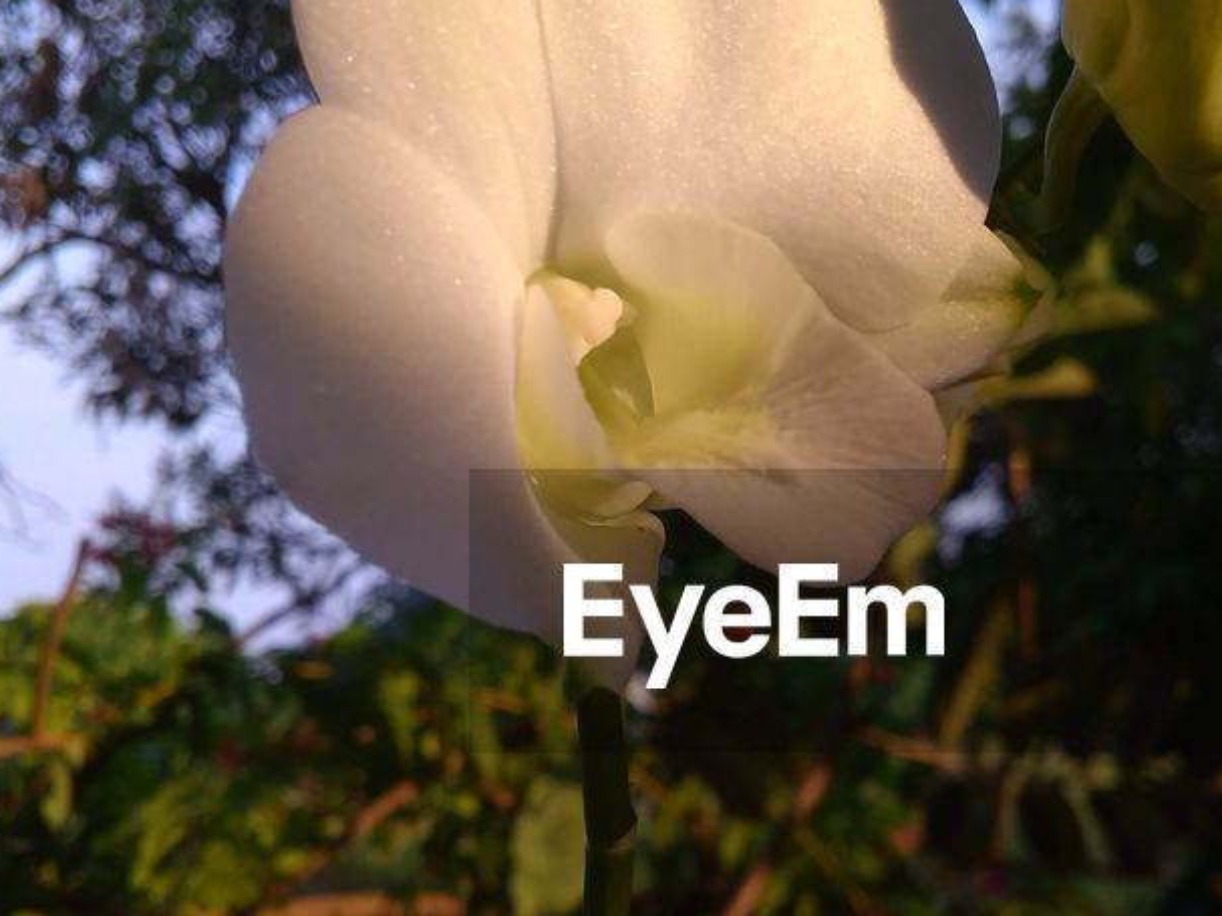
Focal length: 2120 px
how long the white petal @ (389, 367) is?
A. 4.8 cm
B. 50.5 cm
C. 23.1 cm
D. 10.6 cm
Answer:
A.
What distance is the white petal @ (389, 367) from the camera at?
A. 72.5 cm
B. 29.3 cm
C. 18.7 cm
D. 46.1 cm
Answer:
C.
